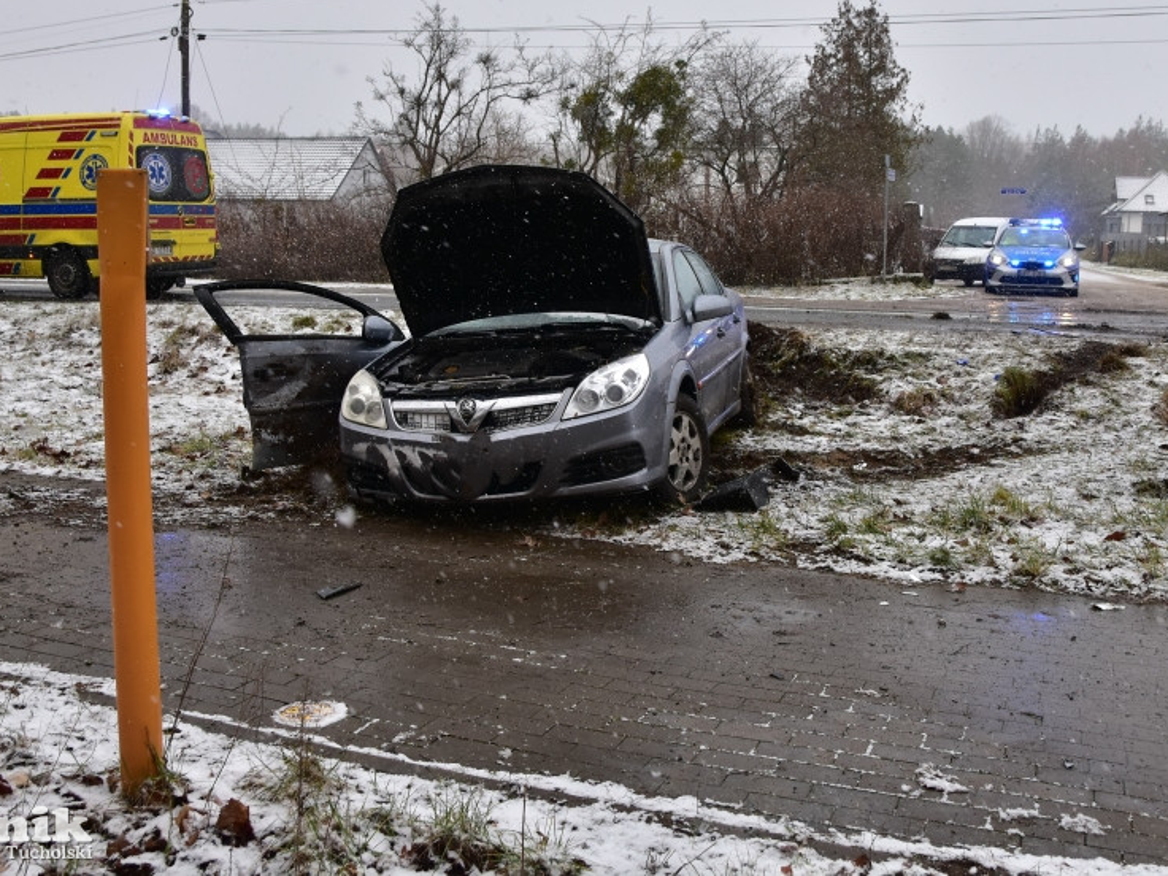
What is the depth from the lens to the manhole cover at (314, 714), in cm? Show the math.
Opposite edges: (272, 716), (347, 713)
Actual span parallel to the image plane ≈ 24.2 cm
Span in the image = √((347 − 272)² + (716 − 713)²) = 75 px
Focal length ≈ 1120 px
Distance = focal length × actual span / span in the image = 1120 × 24.2 / 75 = 361.4 cm
